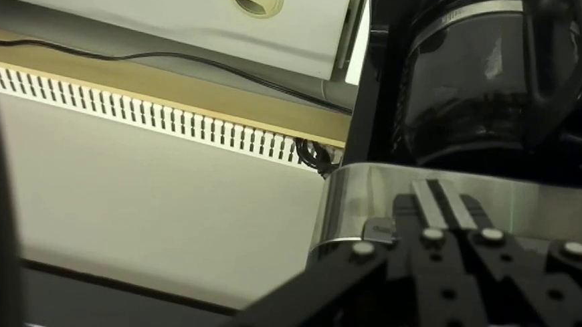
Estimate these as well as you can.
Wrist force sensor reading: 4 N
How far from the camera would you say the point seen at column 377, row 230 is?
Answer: 0.218 m
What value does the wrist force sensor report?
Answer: The wrist force sensor reports 4 N.
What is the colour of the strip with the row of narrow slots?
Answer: The slotted strip is white.
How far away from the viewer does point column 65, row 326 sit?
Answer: 0.506 m
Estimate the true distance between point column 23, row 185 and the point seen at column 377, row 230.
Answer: 0.530 m
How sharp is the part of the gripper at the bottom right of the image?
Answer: The part of the gripper at the bottom right appears blurred and out of focus.
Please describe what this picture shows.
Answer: The picture shows a black and metallic appliance-like object beside a pale flat surface, with a white slotted strip and a dark cable behind it and part of a dark gripper in the foreground.
